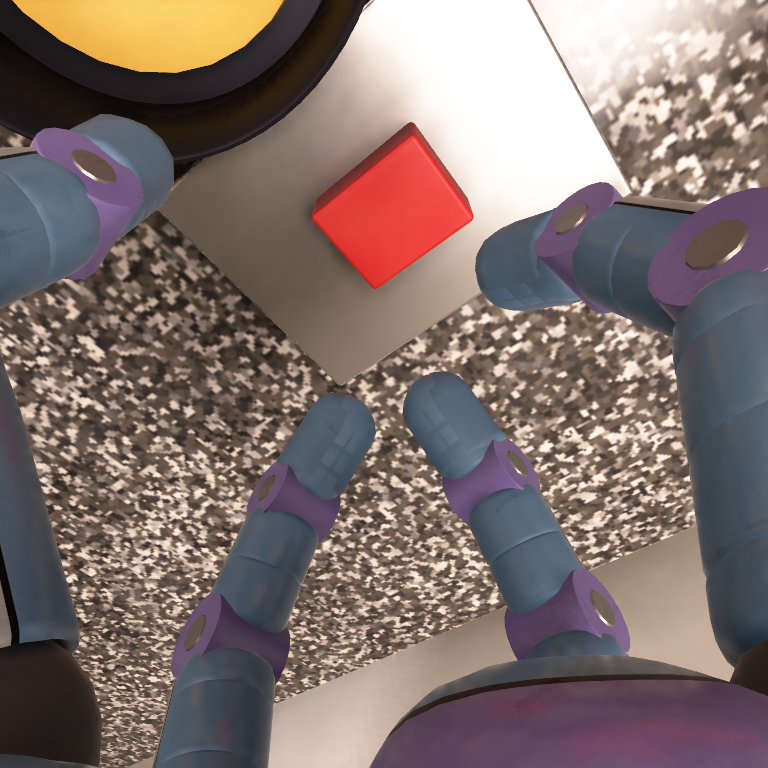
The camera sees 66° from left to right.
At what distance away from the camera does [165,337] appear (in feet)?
0.997

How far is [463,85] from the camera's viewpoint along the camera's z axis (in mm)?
219

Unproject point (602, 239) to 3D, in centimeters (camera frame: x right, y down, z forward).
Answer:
(4.0, -2.7, 10.9)

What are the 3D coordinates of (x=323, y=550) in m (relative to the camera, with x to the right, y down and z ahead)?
(-0.041, 0.113, 0.403)

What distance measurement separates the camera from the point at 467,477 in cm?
16.2

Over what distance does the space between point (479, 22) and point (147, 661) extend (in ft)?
1.658

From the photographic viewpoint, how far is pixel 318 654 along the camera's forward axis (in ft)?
1.574

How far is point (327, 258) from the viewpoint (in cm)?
25.9

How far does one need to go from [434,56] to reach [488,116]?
2.9 cm

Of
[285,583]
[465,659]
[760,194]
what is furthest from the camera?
[465,659]

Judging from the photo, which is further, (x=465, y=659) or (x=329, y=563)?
(x=465, y=659)

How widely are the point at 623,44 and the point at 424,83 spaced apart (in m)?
0.080

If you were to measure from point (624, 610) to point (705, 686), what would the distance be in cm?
71.0

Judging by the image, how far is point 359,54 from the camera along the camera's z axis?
0.213 metres

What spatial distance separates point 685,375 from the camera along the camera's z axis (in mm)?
78

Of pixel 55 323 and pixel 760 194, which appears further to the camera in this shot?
pixel 55 323

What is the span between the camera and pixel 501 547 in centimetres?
15.0

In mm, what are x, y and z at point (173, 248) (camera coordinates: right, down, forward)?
(-98, -63, 275)

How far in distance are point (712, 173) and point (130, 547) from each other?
0.400 metres

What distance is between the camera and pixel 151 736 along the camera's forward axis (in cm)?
56.4

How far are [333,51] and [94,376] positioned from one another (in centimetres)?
21.4

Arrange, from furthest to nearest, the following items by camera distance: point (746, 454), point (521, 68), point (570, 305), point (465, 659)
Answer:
point (465, 659) > point (570, 305) > point (521, 68) > point (746, 454)

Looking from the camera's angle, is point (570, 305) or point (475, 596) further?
point (475, 596)
